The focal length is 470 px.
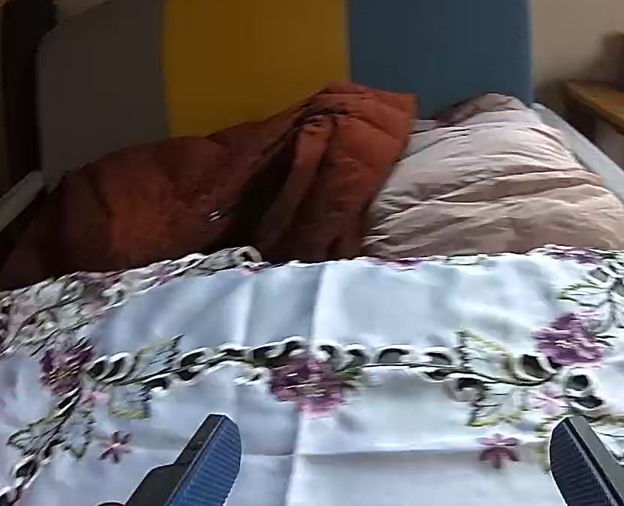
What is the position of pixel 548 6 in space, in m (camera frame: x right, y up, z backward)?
(0.592, 0.681, -1.001)

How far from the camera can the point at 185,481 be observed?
86 millimetres

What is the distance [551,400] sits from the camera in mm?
286

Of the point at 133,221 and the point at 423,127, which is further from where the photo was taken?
the point at 423,127

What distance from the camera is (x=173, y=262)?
49.5 centimetres

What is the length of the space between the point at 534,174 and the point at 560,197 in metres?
0.05

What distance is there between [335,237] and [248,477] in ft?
1.30

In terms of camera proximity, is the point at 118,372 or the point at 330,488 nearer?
the point at 330,488

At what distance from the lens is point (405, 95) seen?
2.474ft

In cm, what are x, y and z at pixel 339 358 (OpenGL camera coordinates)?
(2.0, -8.1, -35.1)

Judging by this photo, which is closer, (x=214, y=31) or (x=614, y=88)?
(x=214, y=31)

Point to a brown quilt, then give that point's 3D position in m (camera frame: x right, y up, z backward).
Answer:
(247, 188), at (-0.097, 0.095, -0.685)

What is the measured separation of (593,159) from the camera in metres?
0.66

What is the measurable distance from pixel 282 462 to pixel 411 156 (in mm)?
527

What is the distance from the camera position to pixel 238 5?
33.54 inches

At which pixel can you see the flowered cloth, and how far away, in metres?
(398, 309), 0.392 metres

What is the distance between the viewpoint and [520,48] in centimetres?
81.6

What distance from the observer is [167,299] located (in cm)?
44.3

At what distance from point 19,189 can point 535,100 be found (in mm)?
1317
